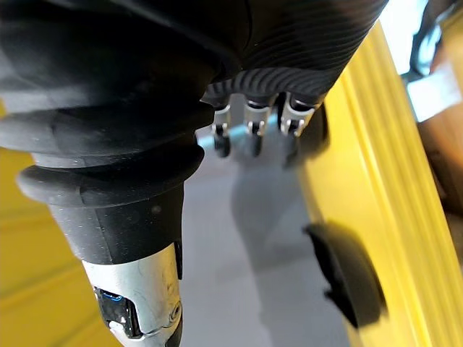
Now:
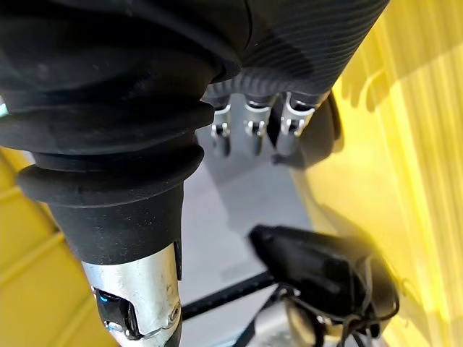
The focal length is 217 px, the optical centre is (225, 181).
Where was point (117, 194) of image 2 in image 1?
on the gripper
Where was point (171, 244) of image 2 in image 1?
on the gripper
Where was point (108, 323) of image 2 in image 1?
on the gripper
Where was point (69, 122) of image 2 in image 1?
on the gripper
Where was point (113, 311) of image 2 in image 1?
on the gripper
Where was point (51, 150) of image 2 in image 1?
on the gripper
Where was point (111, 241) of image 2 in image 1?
on the gripper
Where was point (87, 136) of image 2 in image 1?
on the gripper
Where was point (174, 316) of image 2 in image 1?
on the gripper
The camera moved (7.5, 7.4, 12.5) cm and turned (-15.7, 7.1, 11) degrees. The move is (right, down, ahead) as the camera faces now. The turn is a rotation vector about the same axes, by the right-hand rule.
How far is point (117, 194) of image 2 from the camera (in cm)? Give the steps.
Same point in image 1: it moves with the camera, so can't triangulate
Depth by eye ≈ 5.3 cm
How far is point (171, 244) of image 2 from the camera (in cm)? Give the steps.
Same point in image 1: it moves with the camera, so can't triangulate
Depth by eye ≈ 8.2 cm
